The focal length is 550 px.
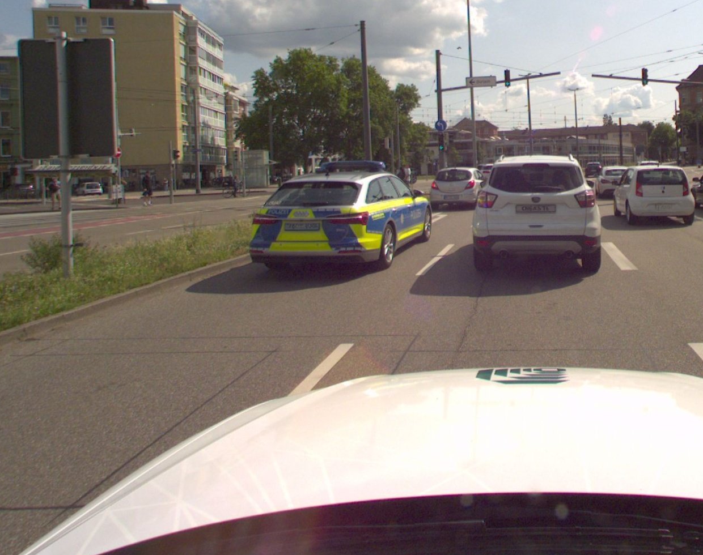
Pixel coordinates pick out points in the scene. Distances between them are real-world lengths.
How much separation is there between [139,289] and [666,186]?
1049 cm

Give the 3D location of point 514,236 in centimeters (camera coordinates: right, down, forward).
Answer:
(209, -47, 697)

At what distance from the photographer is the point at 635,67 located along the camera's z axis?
23396mm

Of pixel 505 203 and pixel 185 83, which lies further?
pixel 185 83

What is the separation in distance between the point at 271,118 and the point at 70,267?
252 ft

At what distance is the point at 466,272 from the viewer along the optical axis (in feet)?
25.7

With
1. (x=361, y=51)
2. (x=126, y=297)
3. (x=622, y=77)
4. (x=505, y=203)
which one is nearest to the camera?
(x=505, y=203)

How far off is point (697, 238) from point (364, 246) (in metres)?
6.72

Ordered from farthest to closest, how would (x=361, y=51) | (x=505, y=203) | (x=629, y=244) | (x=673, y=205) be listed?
1. (x=361, y=51)
2. (x=673, y=205)
3. (x=629, y=244)
4. (x=505, y=203)

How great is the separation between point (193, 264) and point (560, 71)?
24193 millimetres

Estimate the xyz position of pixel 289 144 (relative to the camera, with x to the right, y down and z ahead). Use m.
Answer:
(-8.03, -17.92, 78.61)

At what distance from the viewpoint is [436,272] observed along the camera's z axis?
7.90 metres

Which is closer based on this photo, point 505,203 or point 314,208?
point 505,203

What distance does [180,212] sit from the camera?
2731 centimetres

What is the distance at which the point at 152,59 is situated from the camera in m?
76.1

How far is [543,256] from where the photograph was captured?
23.2 ft

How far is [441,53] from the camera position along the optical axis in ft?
83.9

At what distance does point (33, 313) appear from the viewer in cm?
651

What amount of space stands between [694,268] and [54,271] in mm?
9260

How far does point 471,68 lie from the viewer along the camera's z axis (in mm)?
32289

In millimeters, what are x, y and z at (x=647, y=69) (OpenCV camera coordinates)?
(14044, -9627, 22867)

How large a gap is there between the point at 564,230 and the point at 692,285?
1713mm

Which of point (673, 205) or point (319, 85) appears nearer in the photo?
point (673, 205)
